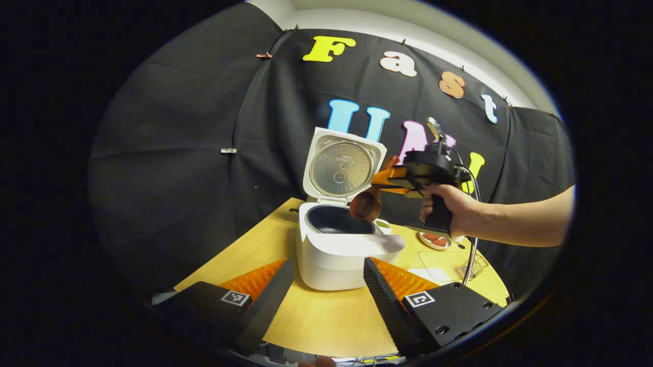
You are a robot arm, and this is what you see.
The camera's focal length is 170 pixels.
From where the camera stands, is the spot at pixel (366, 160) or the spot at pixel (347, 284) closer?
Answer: Measured from the camera, the closer of the spot at pixel (366, 160) and the spot at pixel (347, 284) is the spot at pixel (347, 284).
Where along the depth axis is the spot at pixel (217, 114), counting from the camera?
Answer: Measured from the camera, the spot at pixel (217, 114) is 605 mm away.
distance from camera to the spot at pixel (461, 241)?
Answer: The distance from the camera to the spot at pixel (461, 241) is 690 mm.
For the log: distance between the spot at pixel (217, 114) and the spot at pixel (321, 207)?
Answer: Going straight from the spot at pixel (217, 114) to the spot at pixel (321, 207) covers 733 mm.
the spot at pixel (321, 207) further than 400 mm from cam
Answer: yep
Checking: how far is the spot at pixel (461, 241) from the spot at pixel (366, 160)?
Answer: The real-world distance between the spot at pixel (461, 241) and the spot at pixel (366, 160) is approximately 868 mm.
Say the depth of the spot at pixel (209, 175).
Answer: From where the picture was taken, the spot at pixel (209, 175) is about 691 mm away.
